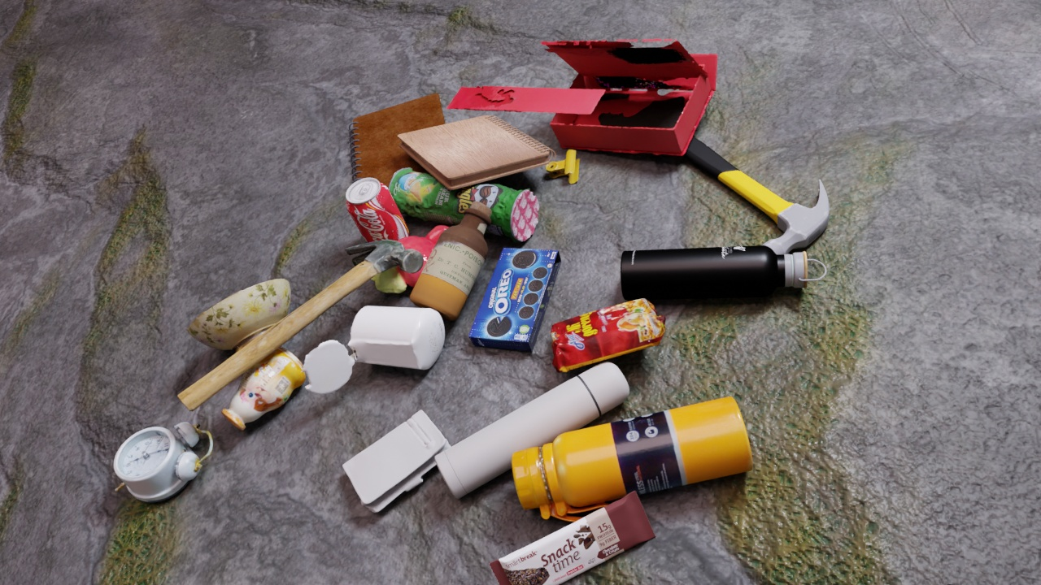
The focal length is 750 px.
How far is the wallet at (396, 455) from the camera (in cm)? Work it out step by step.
Opposite edges: (355, 492), (440, 431)
Real size across the line of sight ≈ 11.9 cm
Size in the image = √((440 - 355)² + (492 - 431)²) = 105 px
Distance = focal length · real size / size in the image = 750 · 11.9 / 105 = 85.0 cm
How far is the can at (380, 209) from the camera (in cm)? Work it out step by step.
Opposite edges: (363, 177), (394, 240)
Real size across the line of sight ≈ 10.0 cm
Size in the image = √((394 - 363)² + (240 - 177)²) = 70 px
Distance = focal length · real size / size in the image = 750 · 10.0 / 70 = 107.1 cm
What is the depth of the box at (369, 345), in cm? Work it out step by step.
Opposite edges: (304, 360), (444, 326)
Real size across the line of sight ≈ 17.7 cm
Size in the image = √((444 - 304)² + (360 - 326)²) = 144 px
Distance = focal length · real size / size in the image = 750 · 17.7 / 144 = 92.2 cm
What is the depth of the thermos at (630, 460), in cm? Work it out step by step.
Opposite edges: (515, 490), (745, 425)
Real size across the line of sight ≈ 24.1 cm
Size in the image = √((745 - 515)² + (490 - 425)²) = 239 px
Distance = focal length · real size / size in the image = 750 · 24.1 / 239 = 75.6 cm
